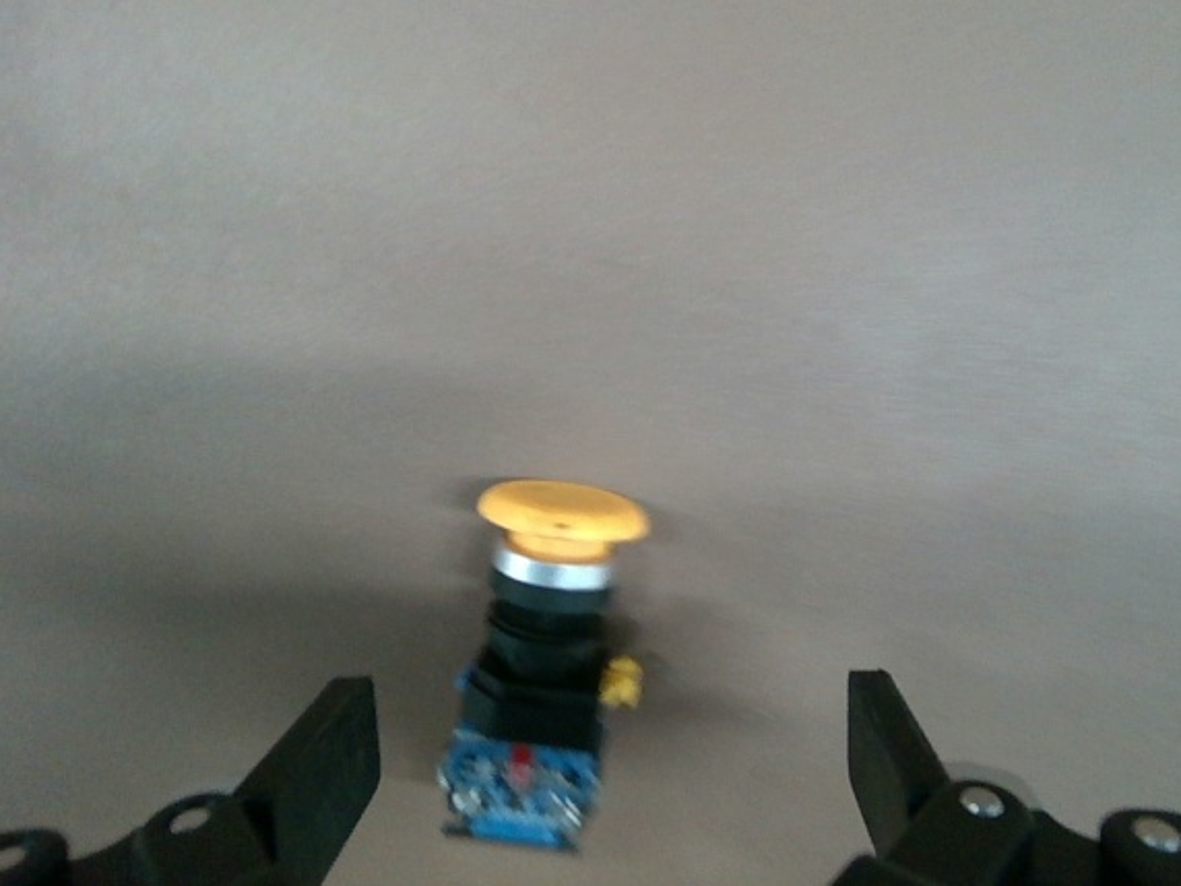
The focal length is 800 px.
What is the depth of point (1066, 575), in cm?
21.0
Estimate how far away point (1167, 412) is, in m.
0.209
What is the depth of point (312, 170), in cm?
20.4
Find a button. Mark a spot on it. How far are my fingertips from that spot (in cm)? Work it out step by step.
Where the fingertips would meet: at (612, 684), depth ≈ 16.4 cm
Button: at (544, 672), depth ≈ 19.3 cm
Ahead = object depth - fingertip depth = 19.3 - 16.4 = 2.9 cm
Right of the fingertips ≈ -1.9 cm
Down from the fingertips ≈ 0.8 cm
Distance = √(ahead² + right² + down²) = √(2.9² + (-1.9)² + 0.8²) = 3.6 cm
